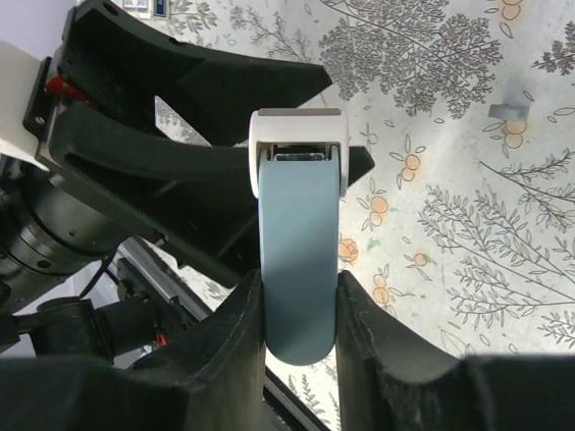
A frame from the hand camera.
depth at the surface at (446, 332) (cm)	25.9
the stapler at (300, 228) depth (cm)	12.1
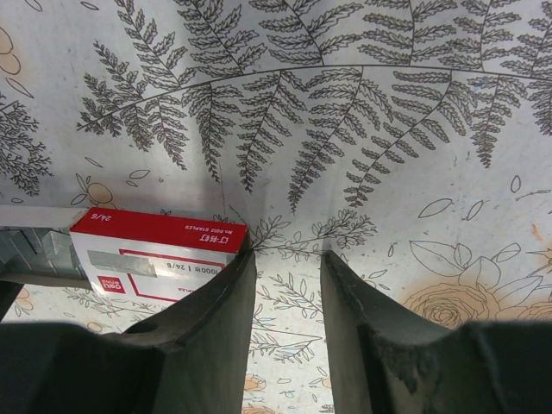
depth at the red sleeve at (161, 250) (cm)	14.2
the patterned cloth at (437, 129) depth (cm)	11.4
